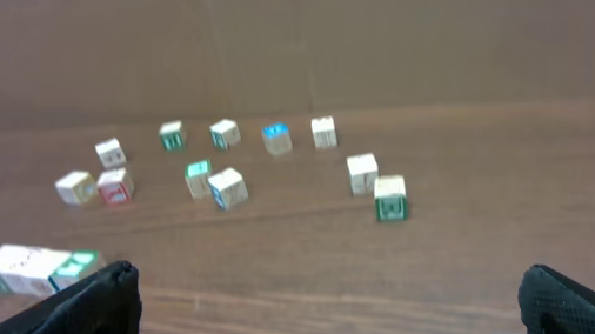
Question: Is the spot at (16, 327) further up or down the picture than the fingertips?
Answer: down

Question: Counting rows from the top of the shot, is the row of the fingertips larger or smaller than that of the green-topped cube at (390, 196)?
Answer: larger

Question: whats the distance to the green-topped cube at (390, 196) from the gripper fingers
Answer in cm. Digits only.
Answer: 27.6

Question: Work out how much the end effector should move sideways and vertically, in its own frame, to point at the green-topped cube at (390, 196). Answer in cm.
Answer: right: 4.8 and down: 12.7

